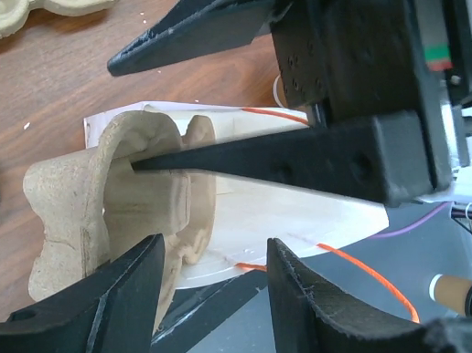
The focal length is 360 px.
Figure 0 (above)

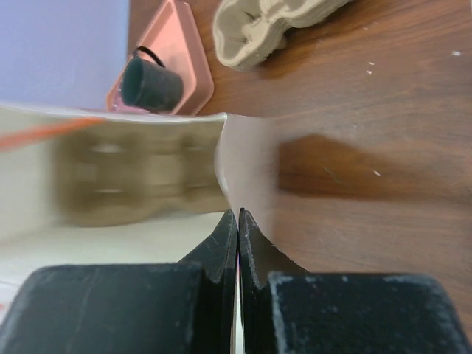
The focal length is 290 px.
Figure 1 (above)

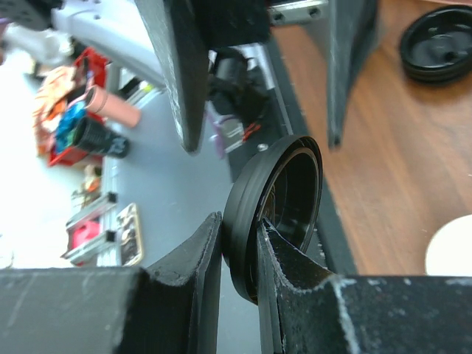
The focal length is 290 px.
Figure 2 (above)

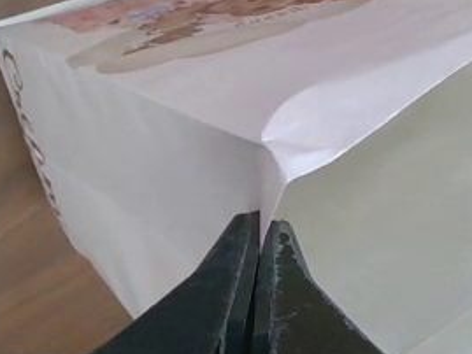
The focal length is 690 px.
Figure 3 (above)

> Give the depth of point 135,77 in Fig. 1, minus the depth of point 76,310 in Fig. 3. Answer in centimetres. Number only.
12.8
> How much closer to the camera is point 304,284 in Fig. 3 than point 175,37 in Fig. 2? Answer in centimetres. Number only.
3.0
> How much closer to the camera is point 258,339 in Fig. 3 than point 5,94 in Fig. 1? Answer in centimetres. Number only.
53.7
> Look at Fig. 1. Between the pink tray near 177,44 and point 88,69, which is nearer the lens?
pink tray near 177,44
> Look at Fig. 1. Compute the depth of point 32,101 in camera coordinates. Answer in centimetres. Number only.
65.9
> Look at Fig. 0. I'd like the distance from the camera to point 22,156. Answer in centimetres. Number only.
40.2
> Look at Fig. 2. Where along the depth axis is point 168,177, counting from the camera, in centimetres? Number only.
66.4
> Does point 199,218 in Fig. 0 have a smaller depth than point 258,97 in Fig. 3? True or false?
False.
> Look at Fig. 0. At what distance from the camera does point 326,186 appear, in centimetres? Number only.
10.9
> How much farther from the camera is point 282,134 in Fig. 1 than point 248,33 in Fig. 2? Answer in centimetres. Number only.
25.7
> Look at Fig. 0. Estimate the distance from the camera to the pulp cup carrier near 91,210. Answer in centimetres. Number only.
12.2
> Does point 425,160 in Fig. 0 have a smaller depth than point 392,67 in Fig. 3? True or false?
True.
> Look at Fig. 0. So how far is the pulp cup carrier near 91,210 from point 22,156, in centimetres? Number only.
34.2
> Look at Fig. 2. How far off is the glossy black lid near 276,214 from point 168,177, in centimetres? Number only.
51.4
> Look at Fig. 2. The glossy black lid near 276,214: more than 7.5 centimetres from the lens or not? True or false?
True.
